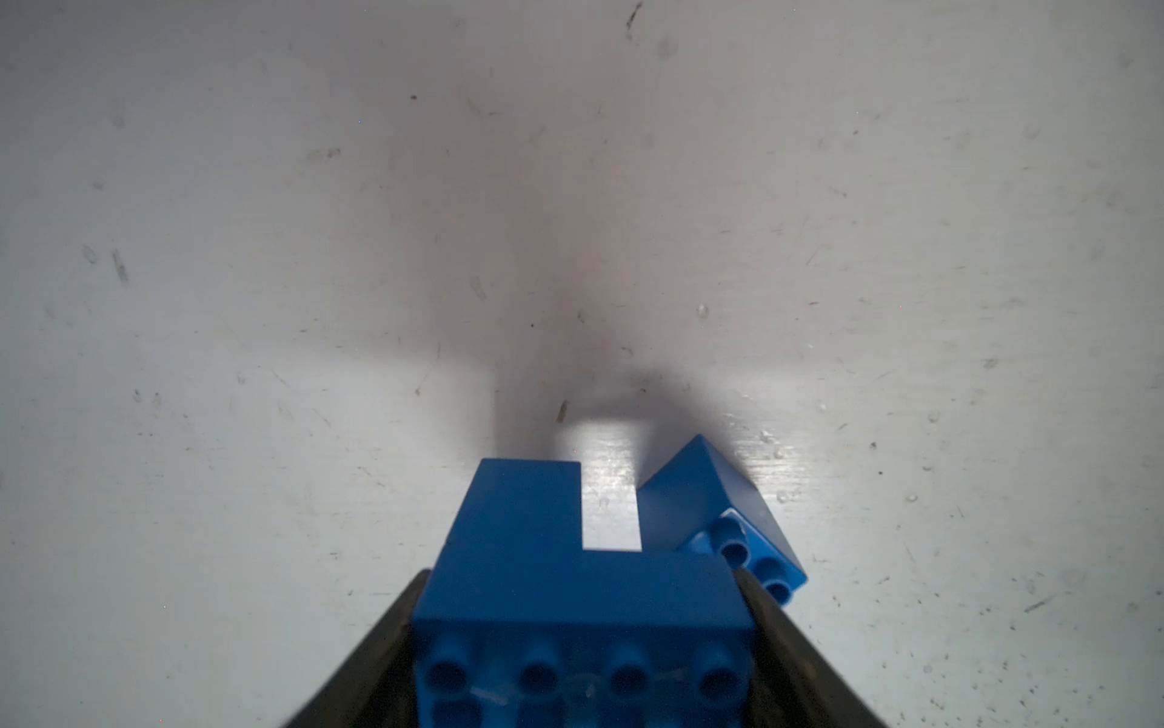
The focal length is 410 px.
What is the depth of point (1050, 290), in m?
0.120
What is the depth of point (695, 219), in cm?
12.1
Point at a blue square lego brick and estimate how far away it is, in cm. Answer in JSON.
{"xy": [564, 635], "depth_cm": 6.8}
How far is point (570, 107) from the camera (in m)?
0.116
